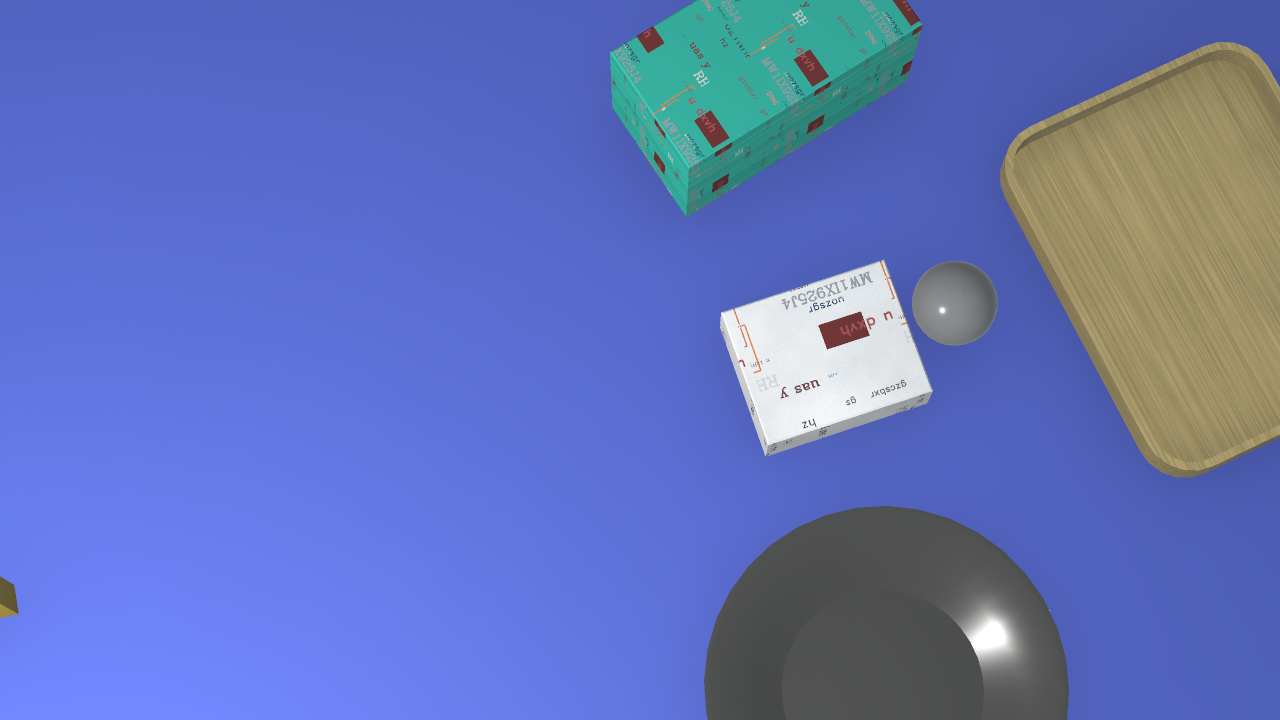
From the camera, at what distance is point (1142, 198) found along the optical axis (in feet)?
4.00

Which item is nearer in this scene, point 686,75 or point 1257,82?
point 686,75

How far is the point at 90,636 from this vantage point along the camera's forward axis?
117.4 centimetres

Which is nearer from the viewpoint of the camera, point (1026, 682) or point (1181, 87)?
point (1026, 682)

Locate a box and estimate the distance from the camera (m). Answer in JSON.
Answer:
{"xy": [753, 83], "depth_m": 1.154}

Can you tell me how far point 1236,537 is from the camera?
1.18 meters

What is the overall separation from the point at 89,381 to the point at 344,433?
12.4 cm

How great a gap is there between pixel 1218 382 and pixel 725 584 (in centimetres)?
25.2

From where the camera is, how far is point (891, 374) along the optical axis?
3.847 ft

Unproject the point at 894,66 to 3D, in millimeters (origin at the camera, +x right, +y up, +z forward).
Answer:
(120, 138, 1198)

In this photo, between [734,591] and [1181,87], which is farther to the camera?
[1181,87]

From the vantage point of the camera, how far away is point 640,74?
115.5 cm

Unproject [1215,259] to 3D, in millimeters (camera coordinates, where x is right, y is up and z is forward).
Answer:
(274, 48, 1211)

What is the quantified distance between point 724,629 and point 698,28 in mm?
274

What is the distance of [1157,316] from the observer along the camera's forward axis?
1205mm

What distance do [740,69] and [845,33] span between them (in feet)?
0.17

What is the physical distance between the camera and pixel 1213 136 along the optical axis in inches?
48.25

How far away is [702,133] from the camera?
1.15 m
